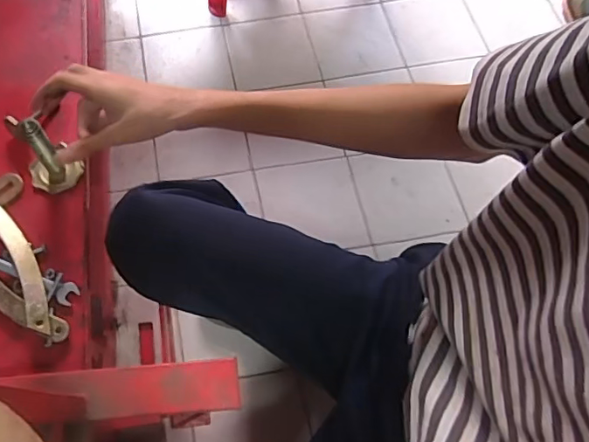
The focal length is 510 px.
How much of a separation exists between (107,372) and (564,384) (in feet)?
1.066

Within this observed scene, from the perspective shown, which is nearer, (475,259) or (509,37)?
(475,259)

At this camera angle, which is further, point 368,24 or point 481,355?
point 368,24

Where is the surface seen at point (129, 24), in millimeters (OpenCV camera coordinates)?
(-413, -493, 1200)

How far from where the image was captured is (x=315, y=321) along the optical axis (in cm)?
57.3

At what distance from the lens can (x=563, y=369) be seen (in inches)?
13.26

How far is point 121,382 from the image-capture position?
0.414m

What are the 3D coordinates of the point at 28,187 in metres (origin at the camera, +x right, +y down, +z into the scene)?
(-0.282, -0.035, 0.502)

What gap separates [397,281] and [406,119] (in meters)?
0.216

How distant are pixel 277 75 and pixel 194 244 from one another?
0.756 meters

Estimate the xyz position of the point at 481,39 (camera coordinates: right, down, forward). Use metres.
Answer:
(0.444, -0.443, 1.292)

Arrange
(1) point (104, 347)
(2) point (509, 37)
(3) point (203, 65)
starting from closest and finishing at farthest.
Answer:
(1) point (104, 347), (3) point (203, 65), (2) point (509, 37)

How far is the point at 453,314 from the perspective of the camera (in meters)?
0.489

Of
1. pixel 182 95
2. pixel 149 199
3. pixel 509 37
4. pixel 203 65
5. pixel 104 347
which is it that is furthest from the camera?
pixel 509 37

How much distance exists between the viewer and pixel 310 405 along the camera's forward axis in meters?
0.935

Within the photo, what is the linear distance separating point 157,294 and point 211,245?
81mm

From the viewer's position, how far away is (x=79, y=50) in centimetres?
57.0

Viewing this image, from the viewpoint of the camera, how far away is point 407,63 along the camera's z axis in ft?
4.106

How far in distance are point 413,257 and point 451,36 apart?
82.8cm

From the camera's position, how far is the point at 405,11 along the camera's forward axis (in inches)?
51.51

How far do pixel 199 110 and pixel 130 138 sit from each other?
0.227ft

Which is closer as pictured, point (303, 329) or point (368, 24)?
point (303, 329)

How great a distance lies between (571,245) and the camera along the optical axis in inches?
13.52
